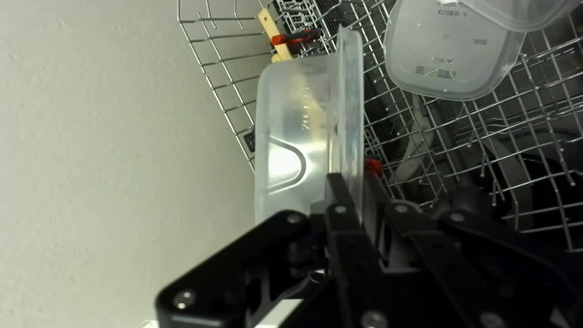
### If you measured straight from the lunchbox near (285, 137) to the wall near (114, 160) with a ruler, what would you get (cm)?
approx. 41.3 cm

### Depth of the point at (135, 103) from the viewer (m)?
approx. 0.553 m

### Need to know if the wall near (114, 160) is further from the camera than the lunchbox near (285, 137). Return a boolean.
true

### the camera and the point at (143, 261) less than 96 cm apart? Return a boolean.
true

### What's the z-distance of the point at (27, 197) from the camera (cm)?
approx. 42.3 cm

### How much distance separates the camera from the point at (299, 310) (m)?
approx. 0.084 m

